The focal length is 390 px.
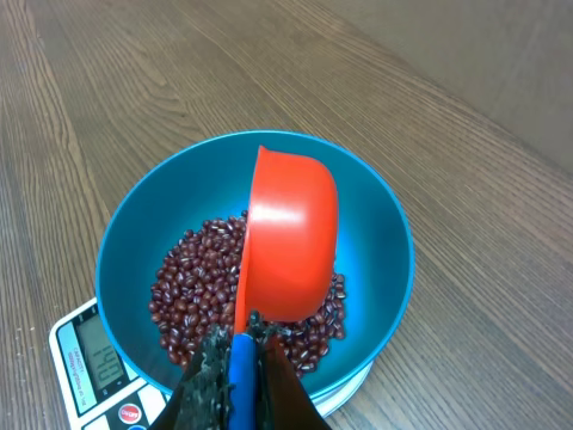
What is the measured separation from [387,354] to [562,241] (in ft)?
0.562

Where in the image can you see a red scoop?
[290,239]

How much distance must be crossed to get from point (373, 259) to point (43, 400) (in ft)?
0.799

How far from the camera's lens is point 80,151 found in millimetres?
398

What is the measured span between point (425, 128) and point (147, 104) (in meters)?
0.307

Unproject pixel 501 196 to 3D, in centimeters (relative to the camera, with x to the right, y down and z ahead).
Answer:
(18.4, -1.6, 34.8)

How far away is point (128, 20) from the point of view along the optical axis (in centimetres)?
55.9

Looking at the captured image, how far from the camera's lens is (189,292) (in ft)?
0.769

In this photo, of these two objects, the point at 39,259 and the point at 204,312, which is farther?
the point at 39,259

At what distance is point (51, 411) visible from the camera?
0.250 metres

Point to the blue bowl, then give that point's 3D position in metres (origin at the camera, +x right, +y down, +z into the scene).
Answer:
(375,239), at (0.052, 0.014, 0.235)

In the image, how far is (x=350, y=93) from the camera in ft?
1.433

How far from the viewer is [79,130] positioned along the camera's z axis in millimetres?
417

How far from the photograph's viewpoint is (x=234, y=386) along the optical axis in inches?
2.66

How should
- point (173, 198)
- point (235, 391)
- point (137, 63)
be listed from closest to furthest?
1. point (235, 391)
2. point (173, 198)
3. point (137, 63)

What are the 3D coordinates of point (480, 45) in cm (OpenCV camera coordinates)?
(18.0, -15.8, 37.6)

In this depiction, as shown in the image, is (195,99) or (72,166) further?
(195,99)

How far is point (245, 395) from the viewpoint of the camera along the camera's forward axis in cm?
6.8

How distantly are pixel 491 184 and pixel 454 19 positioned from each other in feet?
0.548
